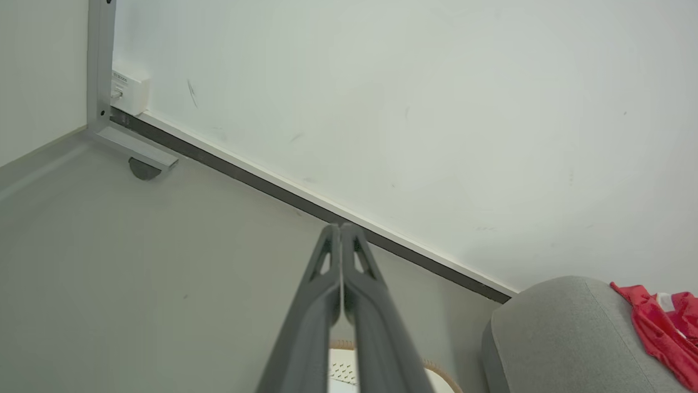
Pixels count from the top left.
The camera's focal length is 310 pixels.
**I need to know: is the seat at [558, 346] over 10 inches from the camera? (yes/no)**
Yes

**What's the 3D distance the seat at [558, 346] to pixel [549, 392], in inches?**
3.2 inches

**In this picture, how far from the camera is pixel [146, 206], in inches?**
24.6 inches

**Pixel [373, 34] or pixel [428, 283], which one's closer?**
Pixel [373, 34]

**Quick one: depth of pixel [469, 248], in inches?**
35.0 inches

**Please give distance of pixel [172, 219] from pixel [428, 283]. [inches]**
27.3 inches

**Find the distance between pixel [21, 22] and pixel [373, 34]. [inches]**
22.0 inches

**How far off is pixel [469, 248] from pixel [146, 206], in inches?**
32.8 inches

